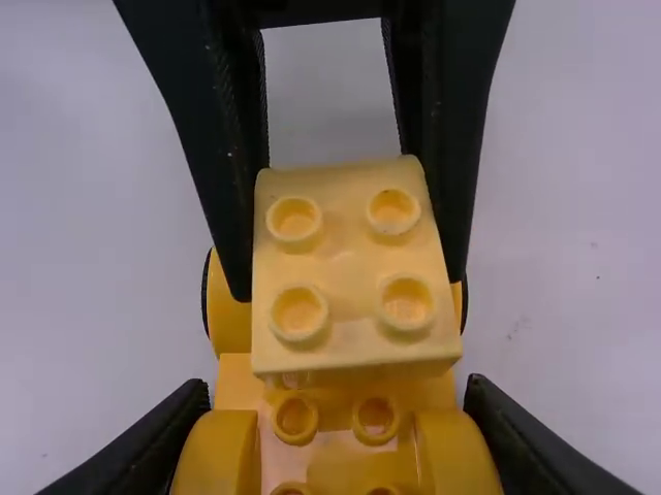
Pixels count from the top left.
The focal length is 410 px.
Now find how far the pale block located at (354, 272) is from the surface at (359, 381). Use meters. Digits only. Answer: 0.02
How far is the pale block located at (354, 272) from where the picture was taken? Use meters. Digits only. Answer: 0.07
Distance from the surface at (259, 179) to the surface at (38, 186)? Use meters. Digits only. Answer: 0.11
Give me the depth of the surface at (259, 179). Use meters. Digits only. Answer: 0.08
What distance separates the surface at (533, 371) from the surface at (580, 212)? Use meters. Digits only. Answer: 0.06
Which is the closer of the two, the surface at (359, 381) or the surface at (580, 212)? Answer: surface at (359, 381)
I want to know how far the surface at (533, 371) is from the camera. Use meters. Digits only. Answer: 0.11
